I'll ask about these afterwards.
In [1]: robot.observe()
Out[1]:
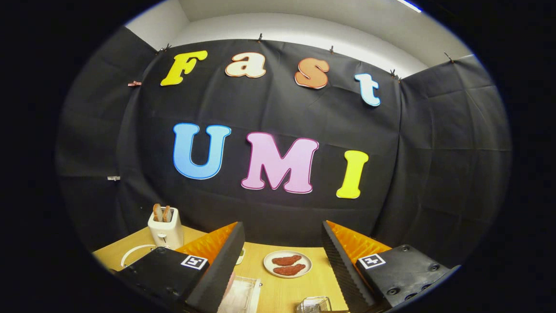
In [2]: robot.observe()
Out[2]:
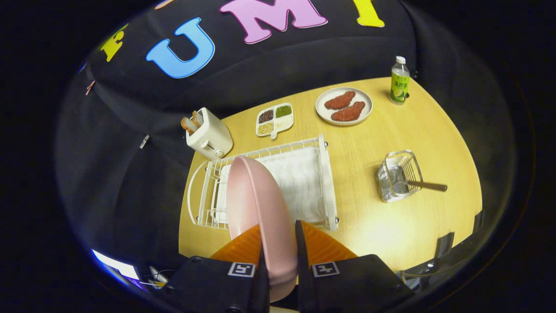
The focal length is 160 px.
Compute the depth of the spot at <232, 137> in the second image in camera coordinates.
Measured from the camera, the spot at <232, 137> in the second image is 26.5 inches away.

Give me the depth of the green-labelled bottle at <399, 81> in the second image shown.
The camera sees the green-labelled bottle at <399, 81> in the second image shown at a depth of 12.6 inches.

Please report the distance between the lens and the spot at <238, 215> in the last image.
Seen from the camera, the spot at <238, 215> in the last image lies at a depth of 8.9 inches.

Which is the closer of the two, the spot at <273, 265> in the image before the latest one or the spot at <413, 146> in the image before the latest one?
Checking the spot at <273, 265> in the image before the latest one against the spot at <413, 146> in the image before the latest one, the one with less depth is the spot at <273, 265> in the image before the latest one.

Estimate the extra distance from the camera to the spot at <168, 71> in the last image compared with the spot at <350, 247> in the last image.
The spot at <168, 71> in the last image is farther from the camera than the spot at <350, 247> in the last image by 8.2 inches.

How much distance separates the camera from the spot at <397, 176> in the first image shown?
In camera coordinates, the spot at <397, 176> in the first image shown has a depth of 31.2 inches.

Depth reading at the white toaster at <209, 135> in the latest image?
Relative to the camera, the white toaster at <209, 135> in the latest image sits at a depth of 20.1 inches.

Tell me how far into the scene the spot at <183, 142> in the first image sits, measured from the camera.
From the lens, the spot at <183, 142> in the first image is about 27.5 inches away.

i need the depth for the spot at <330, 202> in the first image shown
The estimated depth of the spot at <330, 202> in the first image shown from the camera is 30.6 inches.

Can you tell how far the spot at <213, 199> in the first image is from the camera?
Along the camera's viewing axis, the spot at <213, 199> in the first image is 28.3 inches out.

